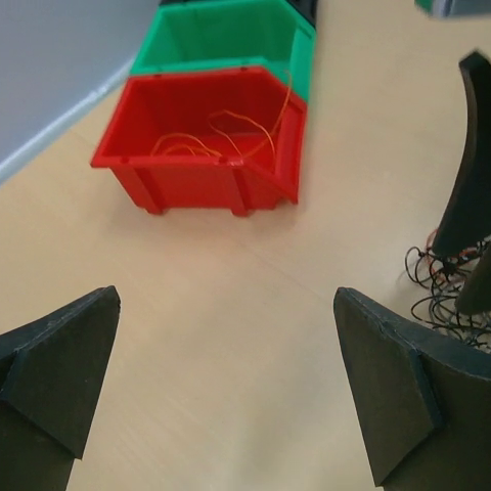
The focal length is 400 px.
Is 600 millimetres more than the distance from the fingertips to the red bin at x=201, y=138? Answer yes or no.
Yes
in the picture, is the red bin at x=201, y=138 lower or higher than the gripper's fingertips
Higher
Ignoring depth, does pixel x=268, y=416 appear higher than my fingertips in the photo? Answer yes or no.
No
